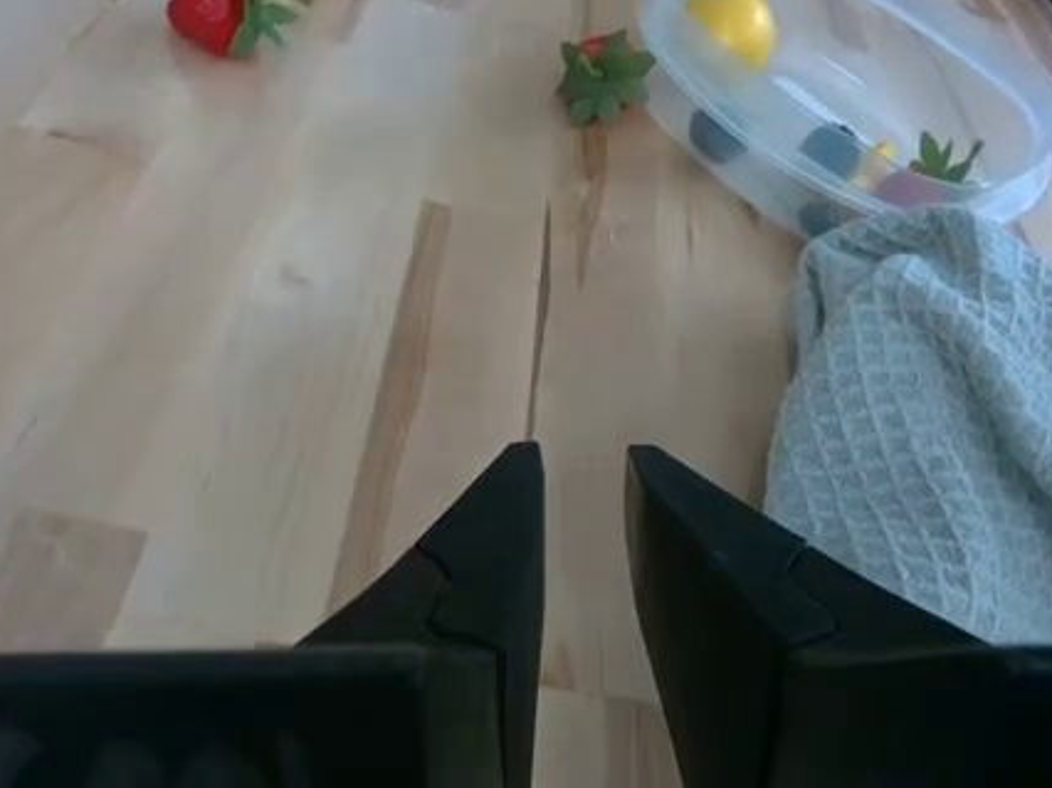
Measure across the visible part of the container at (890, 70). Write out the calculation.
Real size ≈ 16.4 cm
Edge pixels: (650, 2), (1039, 196)
Apparent size = √((1039 − 650)² + (196 − 2)²) = 435 px
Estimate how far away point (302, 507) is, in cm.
20.0
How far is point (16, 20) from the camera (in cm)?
28.1
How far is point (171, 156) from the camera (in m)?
0.260
